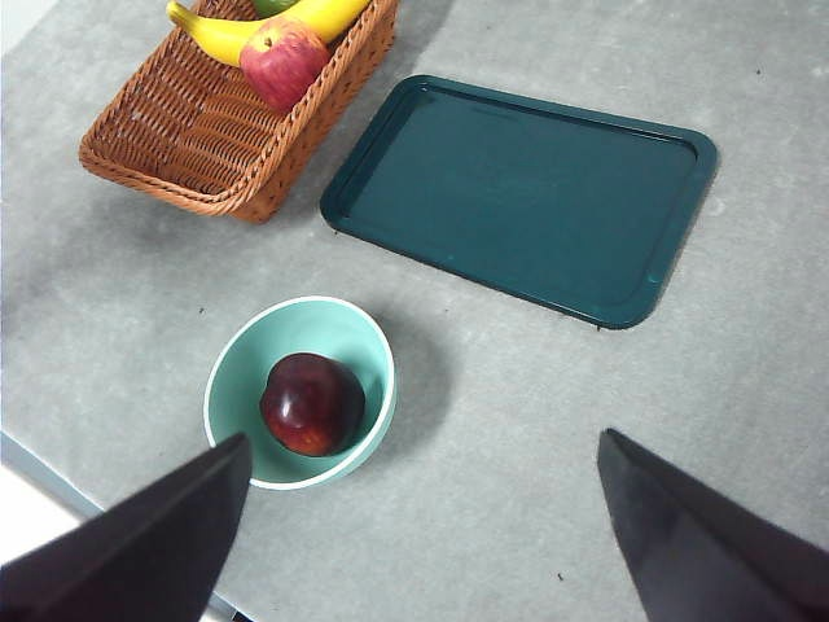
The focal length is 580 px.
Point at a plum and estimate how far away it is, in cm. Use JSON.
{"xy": [312, 404], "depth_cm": 33.5}
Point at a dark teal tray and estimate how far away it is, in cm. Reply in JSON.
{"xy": [560, 206], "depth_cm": 42.1}
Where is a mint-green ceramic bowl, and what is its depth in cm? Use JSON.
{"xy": [320, 324], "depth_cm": 38.9}
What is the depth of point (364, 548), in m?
0.351
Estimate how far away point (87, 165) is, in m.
0.483
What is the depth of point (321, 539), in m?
0.360
